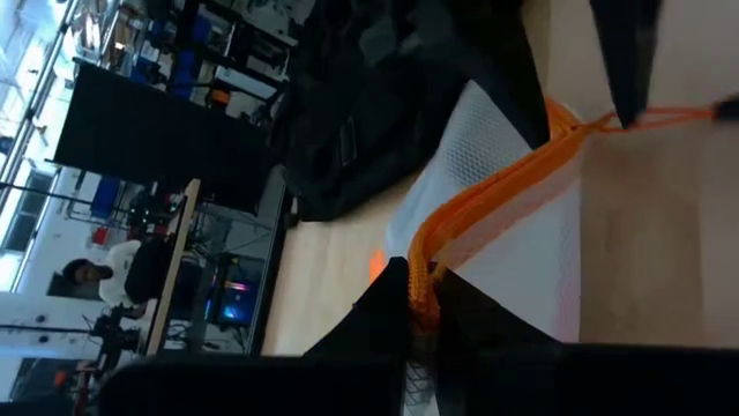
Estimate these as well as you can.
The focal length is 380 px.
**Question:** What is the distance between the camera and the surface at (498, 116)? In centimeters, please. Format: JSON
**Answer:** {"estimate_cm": 29.6}

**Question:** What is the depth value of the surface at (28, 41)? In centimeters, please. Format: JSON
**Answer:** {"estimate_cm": 413.8}

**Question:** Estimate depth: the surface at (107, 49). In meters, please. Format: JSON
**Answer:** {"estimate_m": 4.347}

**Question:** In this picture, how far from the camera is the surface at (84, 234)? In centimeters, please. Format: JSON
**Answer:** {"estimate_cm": 401.2}

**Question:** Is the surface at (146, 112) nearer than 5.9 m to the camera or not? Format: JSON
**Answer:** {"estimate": true}

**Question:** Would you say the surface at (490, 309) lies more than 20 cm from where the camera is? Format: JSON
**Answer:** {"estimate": false}

